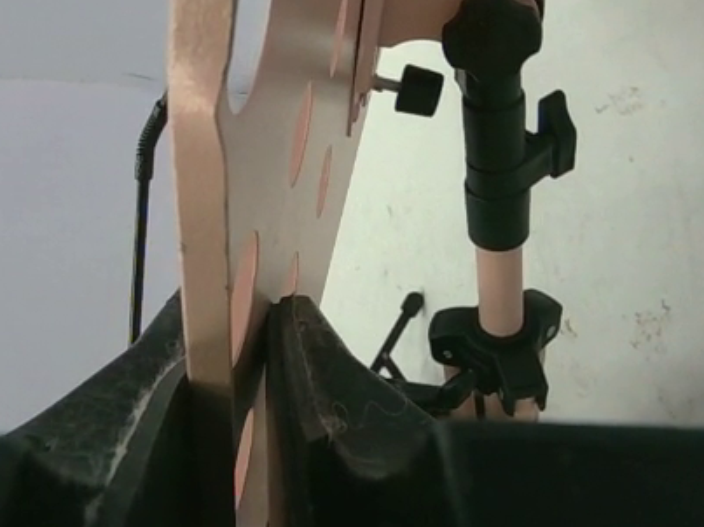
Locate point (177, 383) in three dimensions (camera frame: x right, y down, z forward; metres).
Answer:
(-0.021, 0.014, 0.092)

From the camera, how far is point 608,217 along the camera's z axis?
522mm

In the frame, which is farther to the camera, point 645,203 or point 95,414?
point 645,203

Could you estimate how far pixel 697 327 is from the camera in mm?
467

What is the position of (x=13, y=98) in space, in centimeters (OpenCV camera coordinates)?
(-42.8, -20.8, 90.1)

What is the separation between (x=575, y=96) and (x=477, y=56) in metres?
0.263

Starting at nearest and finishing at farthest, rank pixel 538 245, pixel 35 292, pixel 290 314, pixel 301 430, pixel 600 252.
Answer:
pixel 301 430 → pixel 290 314 → pixel 600 252 → pixel 538 245 → pixel 35 292

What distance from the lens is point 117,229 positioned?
0.950 meters

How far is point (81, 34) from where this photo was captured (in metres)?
0.804

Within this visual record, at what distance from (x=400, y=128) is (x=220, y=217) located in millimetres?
662

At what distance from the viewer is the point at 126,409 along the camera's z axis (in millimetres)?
82

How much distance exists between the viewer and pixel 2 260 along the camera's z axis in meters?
0.875

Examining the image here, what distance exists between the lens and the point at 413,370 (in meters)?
0.722

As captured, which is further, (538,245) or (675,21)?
(538,245)

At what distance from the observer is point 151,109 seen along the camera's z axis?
99.1cm

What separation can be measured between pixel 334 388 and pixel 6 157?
91.6cm

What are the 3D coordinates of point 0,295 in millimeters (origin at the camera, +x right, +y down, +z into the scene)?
(-421, 40, 870)

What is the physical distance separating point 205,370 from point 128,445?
2.4 cm

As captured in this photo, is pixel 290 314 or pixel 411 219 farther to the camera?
pixel 411 219

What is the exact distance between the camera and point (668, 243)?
48.2 cm

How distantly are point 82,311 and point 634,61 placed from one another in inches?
27.15

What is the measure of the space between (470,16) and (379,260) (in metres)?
0.481

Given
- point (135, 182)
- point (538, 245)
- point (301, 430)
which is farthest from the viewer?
point (135, 182)
